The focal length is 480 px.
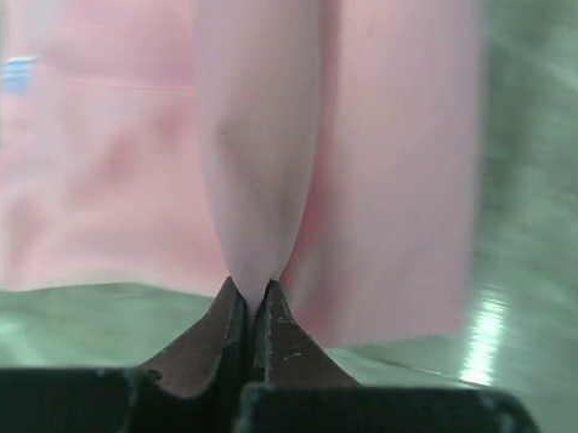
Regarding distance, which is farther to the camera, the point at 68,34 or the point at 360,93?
the point at 68,34

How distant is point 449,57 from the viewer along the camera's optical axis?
19.9cm

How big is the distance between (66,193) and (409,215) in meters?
0.164

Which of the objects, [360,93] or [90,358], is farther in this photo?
[90,358]

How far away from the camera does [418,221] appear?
203mm

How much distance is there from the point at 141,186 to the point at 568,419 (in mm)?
218

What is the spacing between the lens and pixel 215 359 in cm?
8.4

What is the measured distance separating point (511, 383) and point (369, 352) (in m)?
0.063

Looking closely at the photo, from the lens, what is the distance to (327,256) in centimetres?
20.2

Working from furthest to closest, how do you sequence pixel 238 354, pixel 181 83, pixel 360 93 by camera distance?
pixel 181 83
pixel 360 93
pixel 238 354

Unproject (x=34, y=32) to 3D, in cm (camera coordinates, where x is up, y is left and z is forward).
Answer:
(9.1, 12.5, 23.3)

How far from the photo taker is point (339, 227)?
203 mm

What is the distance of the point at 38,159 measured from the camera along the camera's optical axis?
23.4 cm

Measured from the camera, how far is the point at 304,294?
0.199 m

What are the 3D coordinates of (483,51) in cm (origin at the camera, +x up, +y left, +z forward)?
(7.0, -8.3, 20.5)

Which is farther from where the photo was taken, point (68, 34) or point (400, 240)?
point (68, 34)

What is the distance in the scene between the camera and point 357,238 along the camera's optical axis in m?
0.203

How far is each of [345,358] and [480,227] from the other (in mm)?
84

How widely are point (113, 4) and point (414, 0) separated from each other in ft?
0.449

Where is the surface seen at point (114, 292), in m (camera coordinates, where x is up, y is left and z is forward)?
(-0.038, 0.087, 0.233)

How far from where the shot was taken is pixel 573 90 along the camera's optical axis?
0.200m

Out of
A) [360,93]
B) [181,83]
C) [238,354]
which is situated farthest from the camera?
[181,83]

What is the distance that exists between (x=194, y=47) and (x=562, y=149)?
0.165 meters
